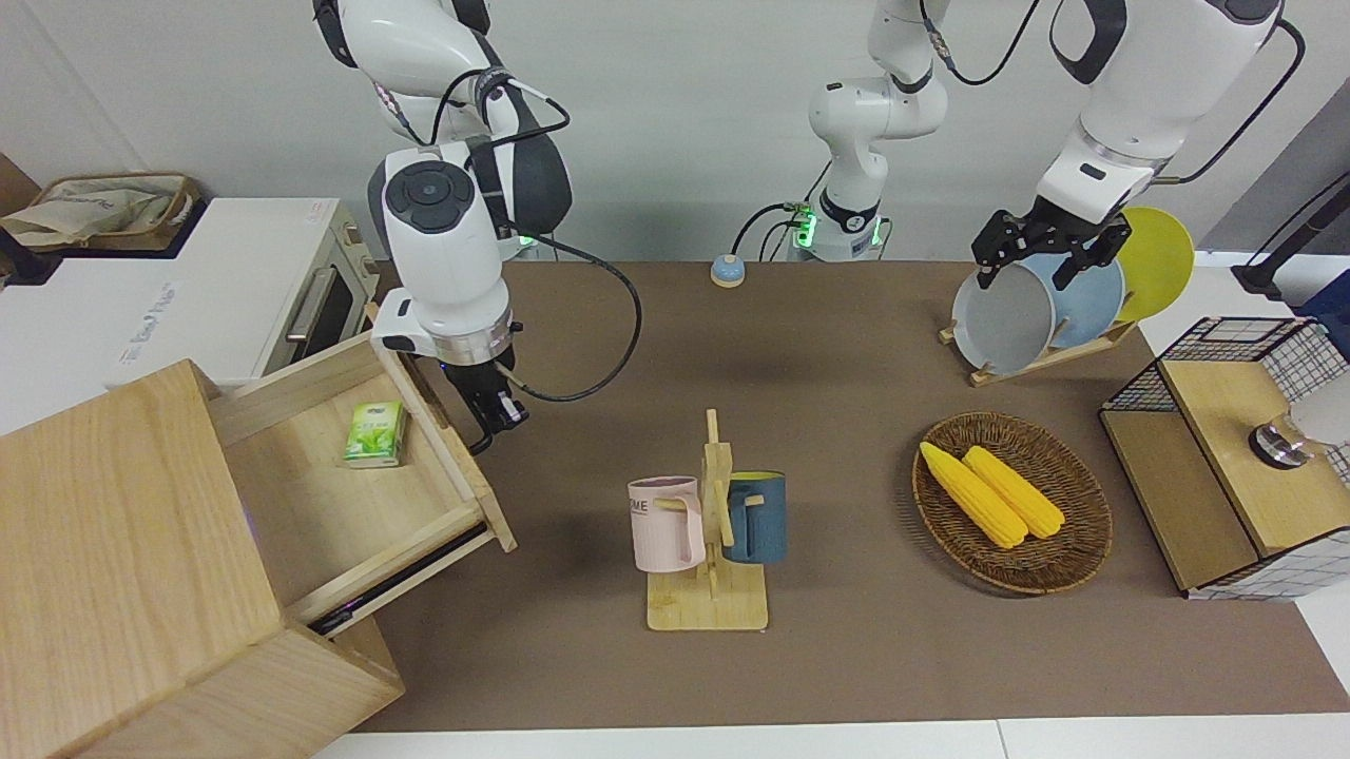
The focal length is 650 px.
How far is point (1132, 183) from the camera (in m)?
0.577
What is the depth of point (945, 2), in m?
0.994
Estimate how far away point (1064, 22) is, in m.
0.600
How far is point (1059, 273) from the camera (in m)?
0.768
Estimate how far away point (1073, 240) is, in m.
0.688
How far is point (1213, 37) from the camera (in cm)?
48.7
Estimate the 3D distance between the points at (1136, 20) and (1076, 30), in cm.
5.5
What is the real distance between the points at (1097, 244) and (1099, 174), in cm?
18.2
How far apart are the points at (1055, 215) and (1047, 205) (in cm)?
1.4
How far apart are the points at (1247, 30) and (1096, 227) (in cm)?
19.9
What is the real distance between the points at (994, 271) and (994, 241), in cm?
5.1
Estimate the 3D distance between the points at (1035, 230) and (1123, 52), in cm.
18.3
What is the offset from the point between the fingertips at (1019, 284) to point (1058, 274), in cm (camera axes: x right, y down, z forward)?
4.3, -1.0, -0.7
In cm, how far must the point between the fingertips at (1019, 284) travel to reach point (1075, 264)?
6.0
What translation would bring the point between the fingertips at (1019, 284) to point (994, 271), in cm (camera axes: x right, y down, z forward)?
-4.8, -0.9, -3.6
